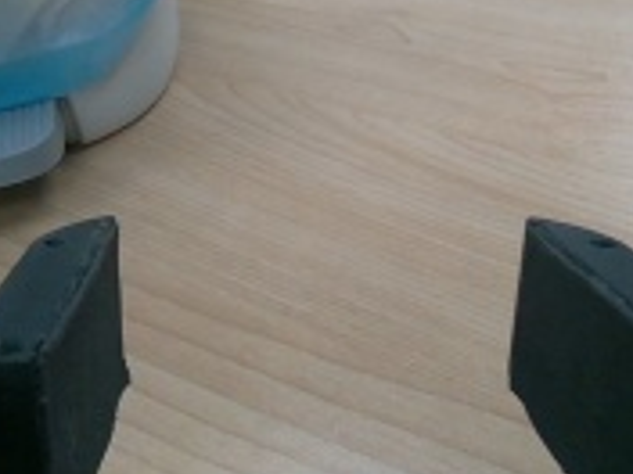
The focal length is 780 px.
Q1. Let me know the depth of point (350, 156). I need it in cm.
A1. 27.0cm

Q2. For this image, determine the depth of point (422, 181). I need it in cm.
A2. 26.0cm

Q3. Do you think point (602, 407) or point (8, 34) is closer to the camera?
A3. point (602, 407)

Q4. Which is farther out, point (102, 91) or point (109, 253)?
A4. point (102, 91)

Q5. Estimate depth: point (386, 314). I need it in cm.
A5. 22.3cm

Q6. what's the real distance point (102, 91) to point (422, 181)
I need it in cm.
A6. 11.4cm

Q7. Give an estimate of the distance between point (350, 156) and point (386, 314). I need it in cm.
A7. 6.9cm

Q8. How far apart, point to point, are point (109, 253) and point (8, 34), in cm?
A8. 16.8cm

